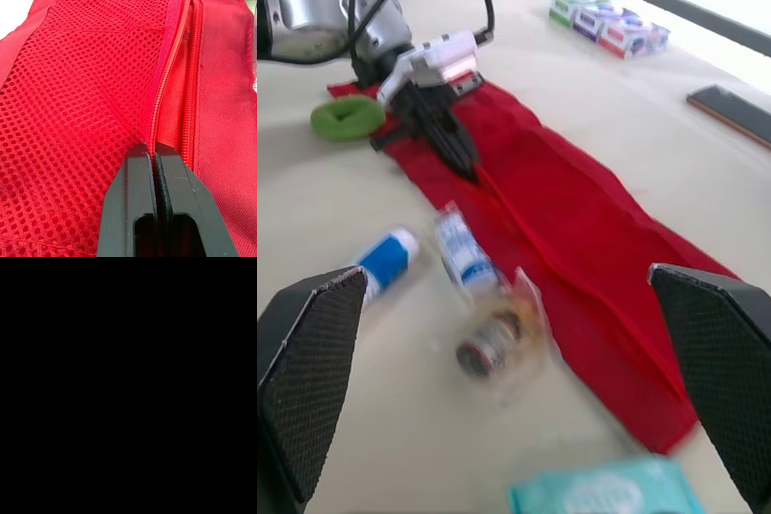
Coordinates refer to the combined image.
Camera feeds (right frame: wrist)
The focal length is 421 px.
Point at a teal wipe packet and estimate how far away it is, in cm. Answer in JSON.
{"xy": [607, 498], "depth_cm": 20.5}
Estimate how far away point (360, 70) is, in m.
0.407
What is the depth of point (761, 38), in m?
0.707
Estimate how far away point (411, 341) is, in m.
0.280
